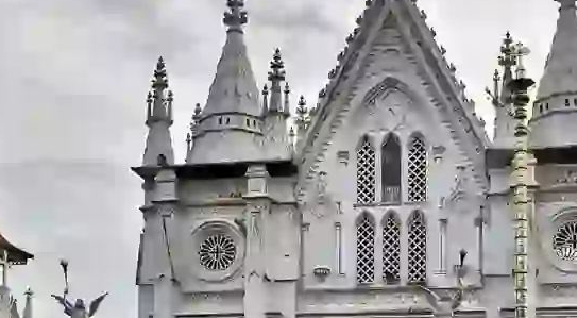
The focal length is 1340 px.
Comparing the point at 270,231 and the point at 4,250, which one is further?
the point at 270,231

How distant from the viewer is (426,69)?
33.6 m

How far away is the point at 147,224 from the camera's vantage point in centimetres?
3462

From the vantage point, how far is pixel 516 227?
935 inches

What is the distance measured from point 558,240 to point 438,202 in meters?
3.06

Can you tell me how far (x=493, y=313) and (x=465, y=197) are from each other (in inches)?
119

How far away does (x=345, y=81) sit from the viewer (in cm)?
3412

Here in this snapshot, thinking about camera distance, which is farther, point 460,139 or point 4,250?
point 460,139

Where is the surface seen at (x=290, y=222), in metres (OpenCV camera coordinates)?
(0.06, 1.61, 33.84)

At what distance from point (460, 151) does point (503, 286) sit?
11.9ft

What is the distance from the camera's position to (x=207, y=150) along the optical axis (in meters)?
35.2

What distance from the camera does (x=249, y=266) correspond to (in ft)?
109

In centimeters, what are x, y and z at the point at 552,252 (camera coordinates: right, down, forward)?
(639, 226, 3220)

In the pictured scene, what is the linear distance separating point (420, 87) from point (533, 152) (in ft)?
11.1

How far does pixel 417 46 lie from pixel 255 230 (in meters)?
6.17

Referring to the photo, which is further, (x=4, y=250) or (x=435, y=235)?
(x=435, y=235)

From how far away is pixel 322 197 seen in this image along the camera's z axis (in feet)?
111

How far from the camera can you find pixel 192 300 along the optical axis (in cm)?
3403

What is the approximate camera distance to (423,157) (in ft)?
110

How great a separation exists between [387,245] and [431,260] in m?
1.32

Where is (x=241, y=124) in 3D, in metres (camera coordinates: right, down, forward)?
(-1.22, -0.89, 35.26)
